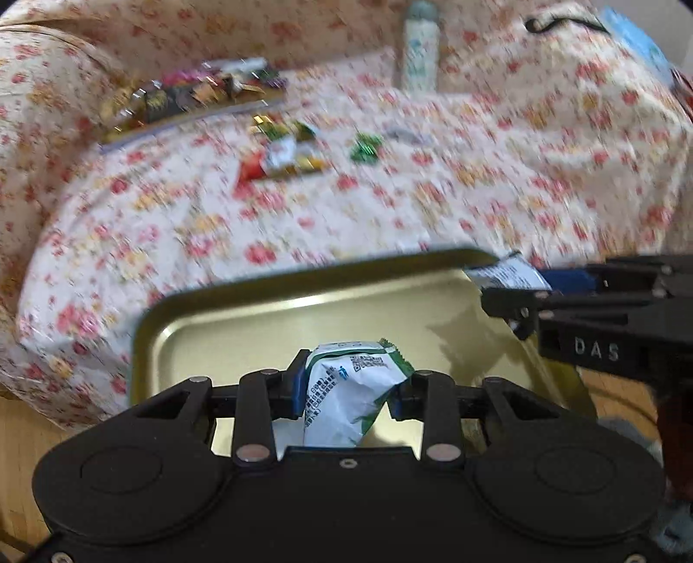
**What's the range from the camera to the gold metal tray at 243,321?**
~24.6 cm

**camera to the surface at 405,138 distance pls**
~39.9 cm

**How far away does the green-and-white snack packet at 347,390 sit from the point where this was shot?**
~10.5 cm

